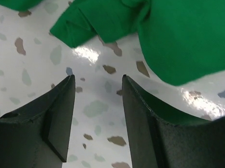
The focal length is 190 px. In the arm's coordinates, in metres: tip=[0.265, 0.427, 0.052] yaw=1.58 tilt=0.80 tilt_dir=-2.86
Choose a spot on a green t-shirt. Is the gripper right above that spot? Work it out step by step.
Green t-shirt: at (173, 2)
Where the gripper would land: (108, 72)
Offset right in the image: about 0.054 m
Offset up in the image: about 0.058 m
Image right, in the arm's axes = (cos(yaw), sin(yaw)) = (cos(1.58), sin(1.58)) = (-0.009, 1.000)
Image up, in the arm's axes = (-sin(yaw), cos(yaw)) = (-1.000, -0.009)
Move = offset right * image right + offset up * image up = 0.054 * (-0.009, 1.000) + 0.058 * (-1.000, -0.009) = (-0.058, 0.053) m
Goal = tip + move = (0.265, 0.427) + (-0.058, 0.053) = (0.207, 0.480) m
Distance to move = sqrt((-0.058)^2 + 0.053^2) = 0.079 m
Lined up (within 0.02 m)? 0.079 >= 0.02, so no
